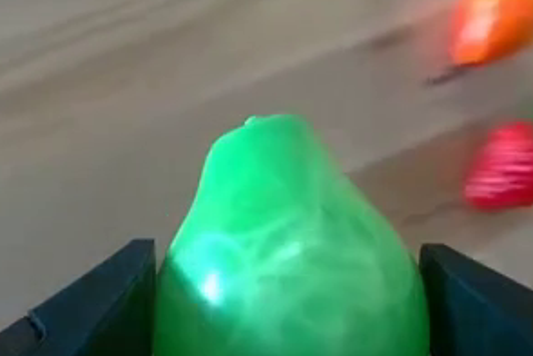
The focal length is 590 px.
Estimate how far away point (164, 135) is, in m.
0.203
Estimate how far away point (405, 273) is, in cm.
9.4
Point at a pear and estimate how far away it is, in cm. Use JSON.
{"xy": [292, 309], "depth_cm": 8.6}
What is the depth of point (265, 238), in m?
0.091
